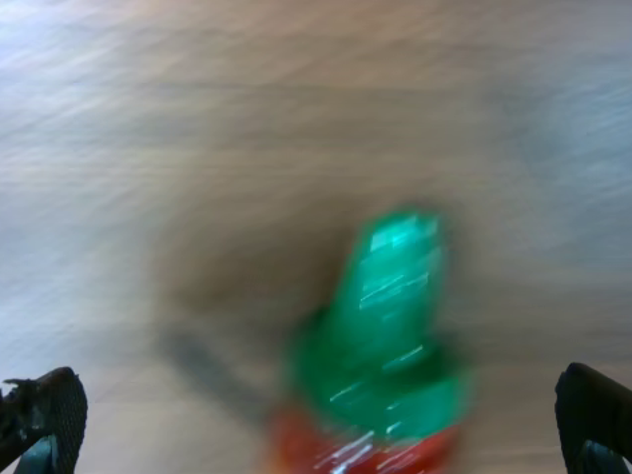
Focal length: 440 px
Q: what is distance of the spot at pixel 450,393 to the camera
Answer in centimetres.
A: Looks like 11.2 centimetres.
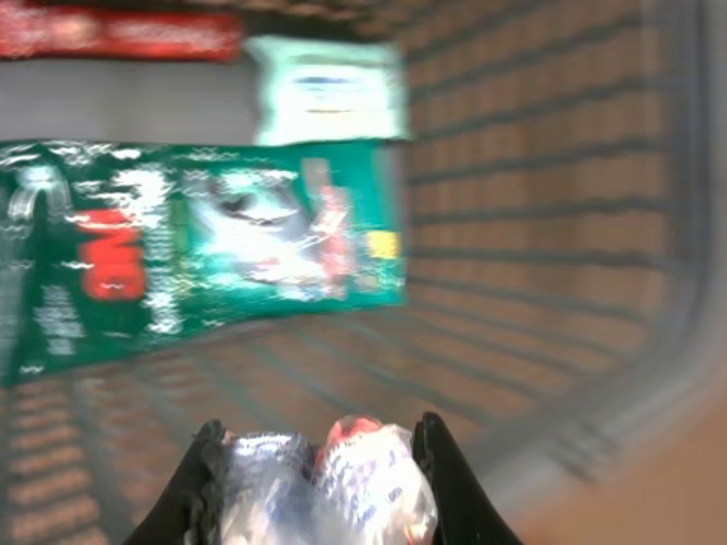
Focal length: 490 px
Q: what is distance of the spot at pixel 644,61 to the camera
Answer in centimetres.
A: Looks like 28.7 centimetres.
